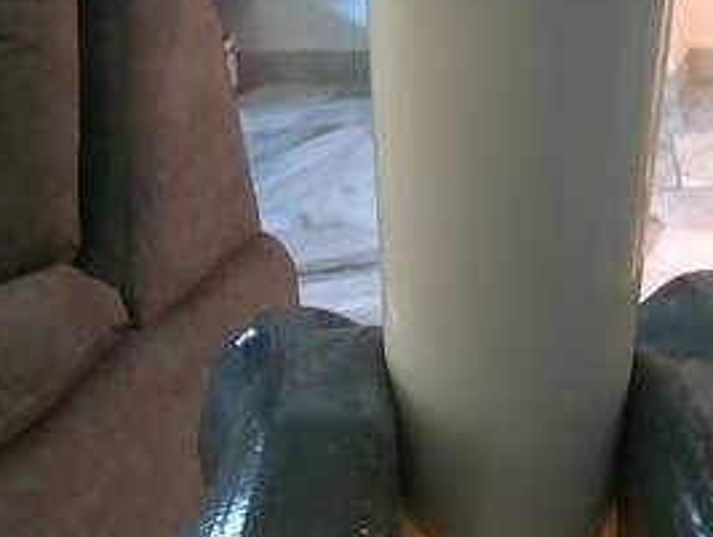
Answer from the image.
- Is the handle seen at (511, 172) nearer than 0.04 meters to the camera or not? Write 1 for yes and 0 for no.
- 0
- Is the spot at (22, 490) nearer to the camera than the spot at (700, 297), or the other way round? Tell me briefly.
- That's the spot at (700, 297).
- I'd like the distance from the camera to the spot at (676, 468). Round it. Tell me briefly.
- The depth is 0.07 meters.
